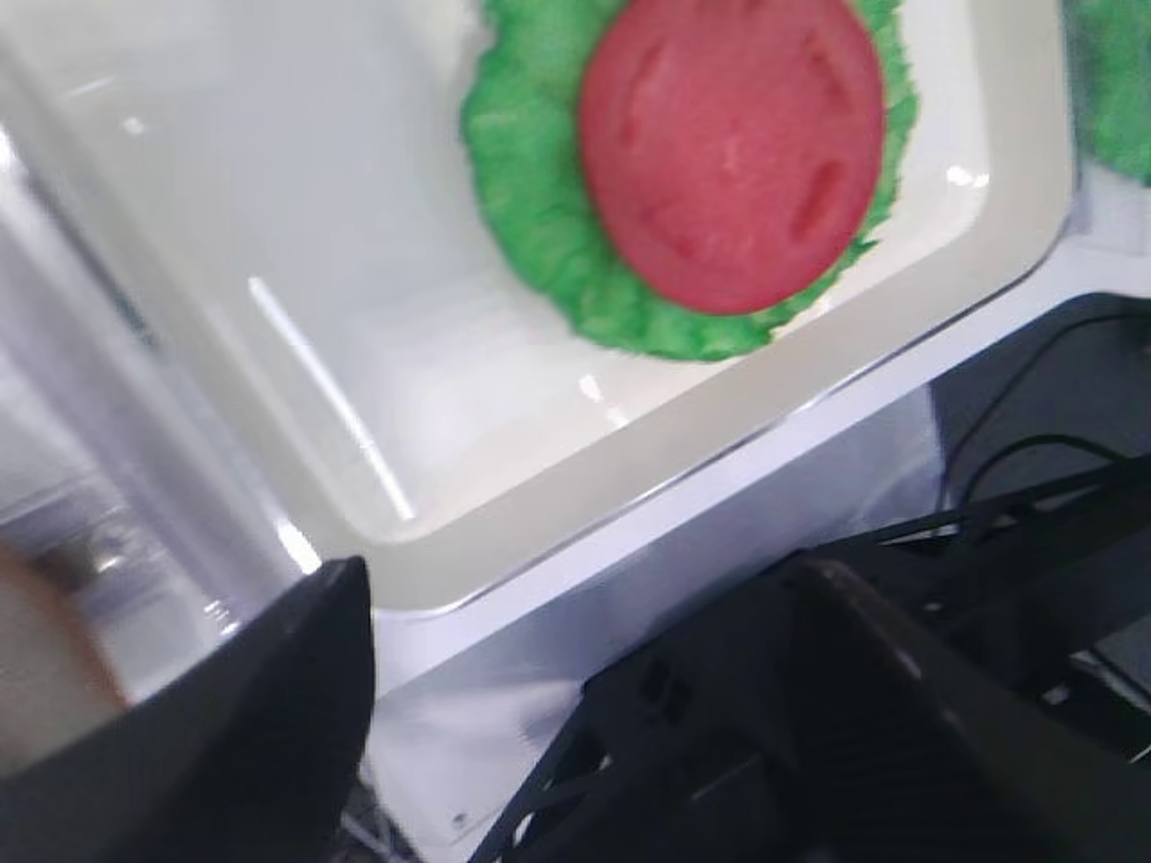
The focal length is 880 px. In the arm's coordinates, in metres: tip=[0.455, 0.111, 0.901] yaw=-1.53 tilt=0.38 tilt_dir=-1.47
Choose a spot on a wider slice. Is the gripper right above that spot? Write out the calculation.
Wider slice: at (732, 112)
Going straight down, the gripper lands at: (401, 348)
Error right in the image ≈ 0.070 m
Error up in the image ≈ 0.058 m
Image right, in the arm's axes = (cos(yaw), sin(yaw)) = (cos(-1.53), sin(-1.53)) = (0.041, -0.999)
Image up, in the arm's axes = (-sin(yaw), cos(yaw)) = (0.999, 0.041)
Move = error right * image right + error up * image up = 0.070 * (0.041, -0.999) + 0.058 * (0.999, 0.041) = (0.061, -0.068) m
Target = tip + move = (0.455, 0.111) + (0.061, -0.068) = (0.516, 0.043) m
Length of the move = sqrt(0.061^2 + (-0.068)^2) = 0.091 m
Lined up (within 0.02 m)? 0.091 >= 0.02, so no
